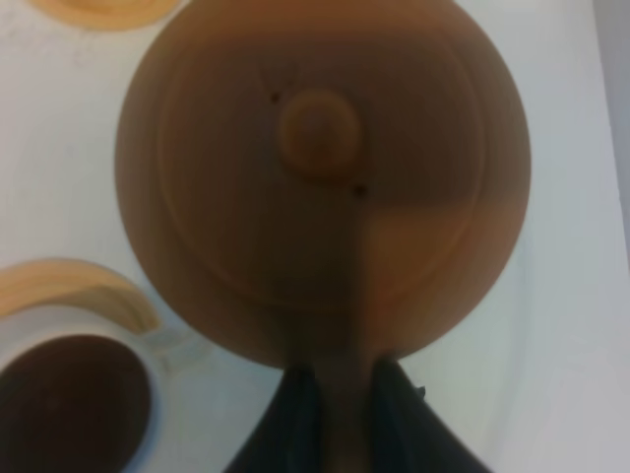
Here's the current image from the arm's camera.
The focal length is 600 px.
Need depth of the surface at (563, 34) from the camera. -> 13.3 in
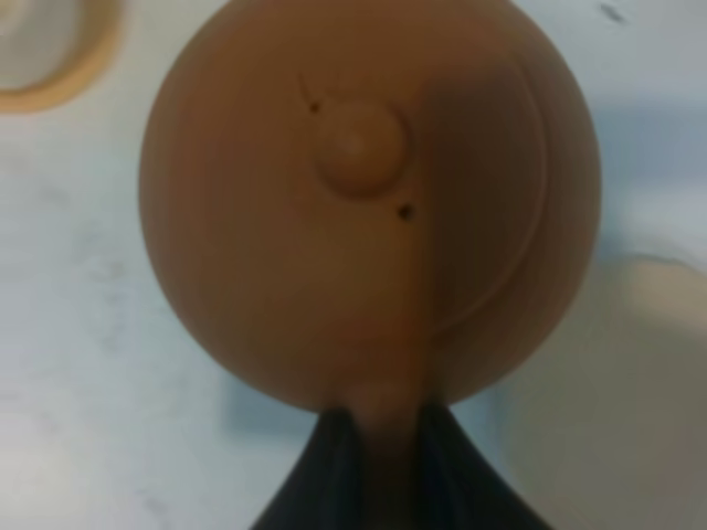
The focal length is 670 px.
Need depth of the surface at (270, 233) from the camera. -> 5.5 in
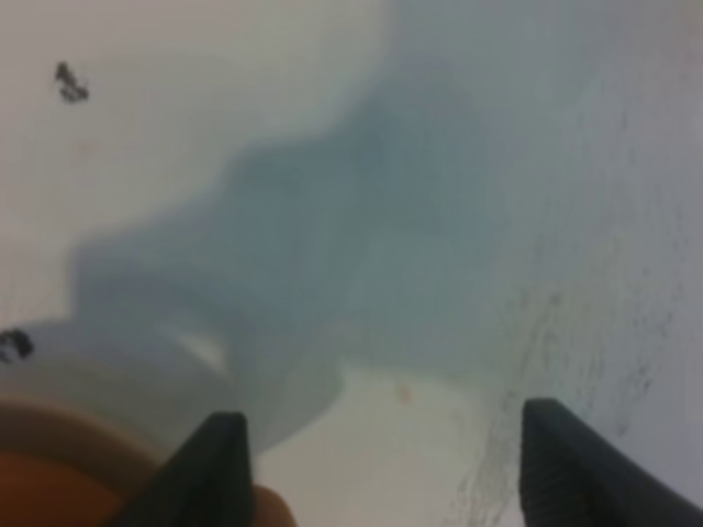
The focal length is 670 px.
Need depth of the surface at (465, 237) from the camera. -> 6.7 in
